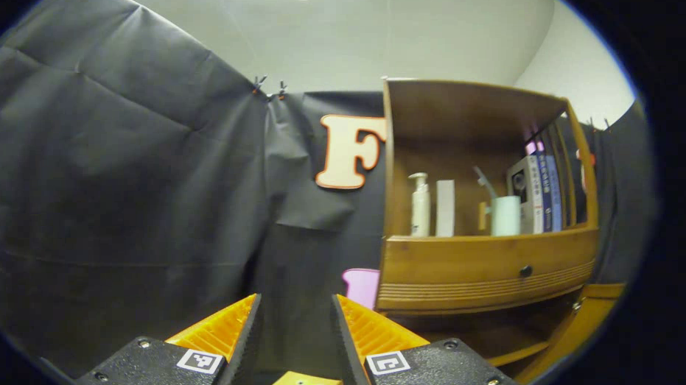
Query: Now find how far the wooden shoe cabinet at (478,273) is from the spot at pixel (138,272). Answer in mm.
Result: 558mm.
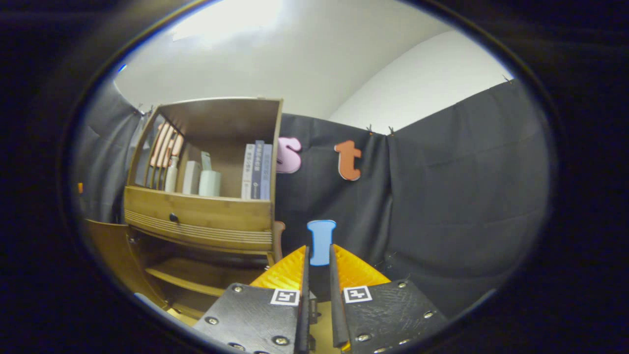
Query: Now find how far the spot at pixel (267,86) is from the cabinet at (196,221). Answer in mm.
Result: 2197mm.
